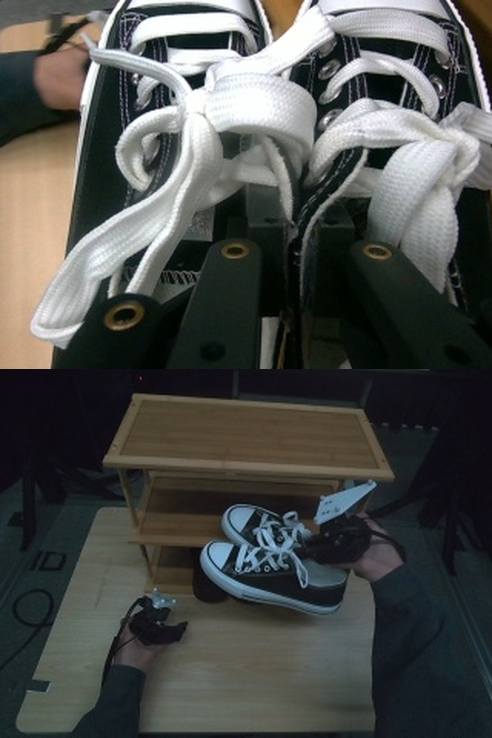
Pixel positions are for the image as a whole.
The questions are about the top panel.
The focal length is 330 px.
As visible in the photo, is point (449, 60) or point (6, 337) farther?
point (6, 337)

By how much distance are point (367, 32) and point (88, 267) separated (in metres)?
0.119

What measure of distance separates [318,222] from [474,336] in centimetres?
4.0

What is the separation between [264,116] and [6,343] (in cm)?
36.2

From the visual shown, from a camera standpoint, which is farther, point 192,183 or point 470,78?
point 470,78

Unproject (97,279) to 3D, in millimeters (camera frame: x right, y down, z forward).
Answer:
(-40, 25, 90)

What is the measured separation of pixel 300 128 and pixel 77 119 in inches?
16.59

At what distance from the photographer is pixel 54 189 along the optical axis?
386 millimetres

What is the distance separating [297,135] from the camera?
0.280 ft

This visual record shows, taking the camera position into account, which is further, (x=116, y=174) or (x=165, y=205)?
(x=116, y=174)

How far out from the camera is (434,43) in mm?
122

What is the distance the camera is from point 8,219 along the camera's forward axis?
1.204 ft

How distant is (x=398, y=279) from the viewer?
6.4 centimetres

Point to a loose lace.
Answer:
(119, 254)

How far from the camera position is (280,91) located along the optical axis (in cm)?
8.4

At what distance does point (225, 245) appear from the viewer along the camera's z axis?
0.077 m

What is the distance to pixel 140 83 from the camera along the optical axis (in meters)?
0.138

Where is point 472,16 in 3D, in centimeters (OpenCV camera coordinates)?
(19.0, -14.1, 27.4)
